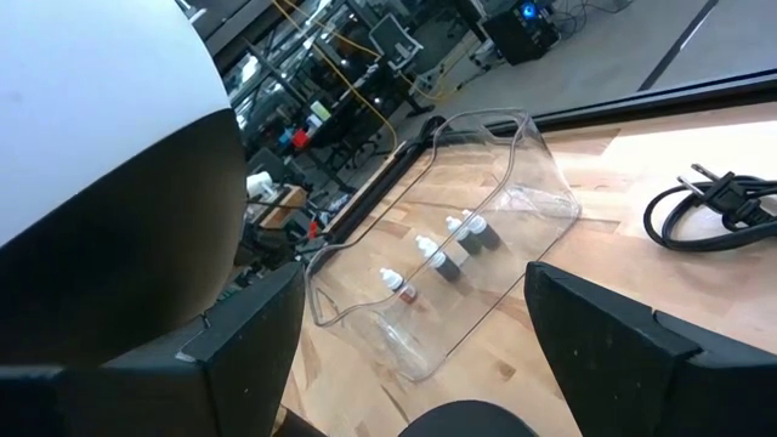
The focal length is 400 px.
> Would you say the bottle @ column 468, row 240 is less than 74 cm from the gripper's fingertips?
yes
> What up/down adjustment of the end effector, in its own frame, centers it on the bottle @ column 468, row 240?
11.2 cm down
